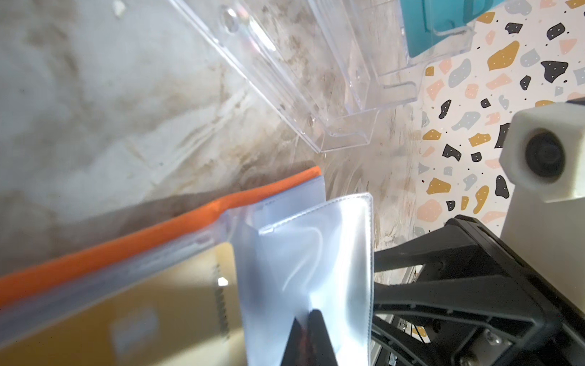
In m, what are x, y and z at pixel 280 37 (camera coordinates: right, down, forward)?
(-0.005, -0.061, 0.112)

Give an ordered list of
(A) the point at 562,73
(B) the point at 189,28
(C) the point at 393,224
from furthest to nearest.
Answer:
(A) the point at 562,73, (C) the point at 393,224, (B) the point at 189,28

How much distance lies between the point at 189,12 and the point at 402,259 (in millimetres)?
136

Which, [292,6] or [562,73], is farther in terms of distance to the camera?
[562,73]

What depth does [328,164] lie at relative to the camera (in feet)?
0.53

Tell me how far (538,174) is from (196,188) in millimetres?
138

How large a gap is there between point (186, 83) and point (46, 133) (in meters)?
0.04

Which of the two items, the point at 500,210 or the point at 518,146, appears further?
the point at 500,210

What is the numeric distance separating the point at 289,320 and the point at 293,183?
0.06m

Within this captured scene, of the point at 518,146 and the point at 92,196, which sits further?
the point at 518,146

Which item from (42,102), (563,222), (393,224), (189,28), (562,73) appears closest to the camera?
(42,102)

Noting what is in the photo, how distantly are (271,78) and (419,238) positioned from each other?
0.378 feet

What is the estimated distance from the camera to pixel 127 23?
0.06m

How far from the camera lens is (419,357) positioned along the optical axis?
11.8 centimetres

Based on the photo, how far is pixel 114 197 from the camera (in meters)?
0.06

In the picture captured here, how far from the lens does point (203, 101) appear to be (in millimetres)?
83

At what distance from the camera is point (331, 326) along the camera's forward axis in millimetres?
100

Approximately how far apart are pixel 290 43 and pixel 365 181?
0.474 ft

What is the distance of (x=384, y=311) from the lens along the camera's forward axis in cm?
11.2

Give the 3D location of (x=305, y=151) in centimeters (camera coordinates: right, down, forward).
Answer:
(0.8, -1.6, 13.6)

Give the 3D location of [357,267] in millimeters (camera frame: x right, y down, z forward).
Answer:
(28, 34, 101)

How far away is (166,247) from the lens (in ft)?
0.23

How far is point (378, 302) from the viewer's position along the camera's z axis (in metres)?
0.11
